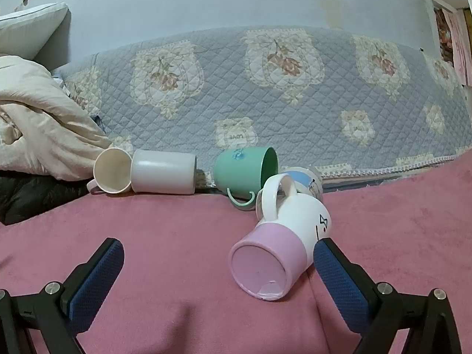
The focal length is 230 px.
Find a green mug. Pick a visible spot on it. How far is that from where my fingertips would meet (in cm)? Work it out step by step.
Where the fingertips would meet: at (221, 236), depth ~ 12.9 cm
Green mug: at (243, 170), depth ~ 34.5 cm
Forward = object depth - fingertip depth = 34.5 - 12.9 = 21.6 cm
Right of the fingertips ~ 3.5 cm
Down from the fingertips ~ -4.2 cm
Total distance = sqrt(forward**2 + right**2 + down**2) = sqrt(21.6**2 + 3.5**2 + (-4.2)**2) = 22.3 cm
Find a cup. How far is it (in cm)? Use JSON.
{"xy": [266, 263], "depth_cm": 17.2}
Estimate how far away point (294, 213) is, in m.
0.21
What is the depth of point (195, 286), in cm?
19.8
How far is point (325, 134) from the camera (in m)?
0.46
